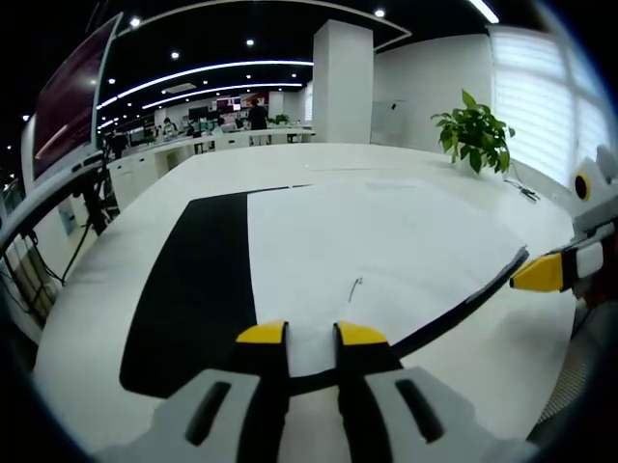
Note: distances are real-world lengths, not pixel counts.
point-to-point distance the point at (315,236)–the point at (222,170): 0.4 m
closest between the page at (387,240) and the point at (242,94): The page at (387,240)
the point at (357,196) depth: 0.3 m
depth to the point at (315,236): 0.2 m
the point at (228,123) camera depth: 3.7 m
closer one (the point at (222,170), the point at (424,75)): The point at (222,170)
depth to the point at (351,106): 2.5 m
